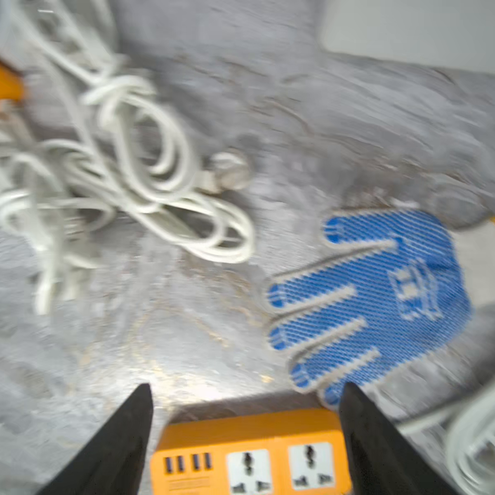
### How far is the white plug @ (312, 470) from where the picture was taken? [cm] Just the number.
22.2

### The orange power strip @ (276, 452): nearer than 20 cm to the end effector's fingertips? (yes/no)
yes

### Find the left/right offset of the white plug @ (312, 470) relative to the tips of the gripper. [cm] Just the number. Use signs: + is right.
4.8

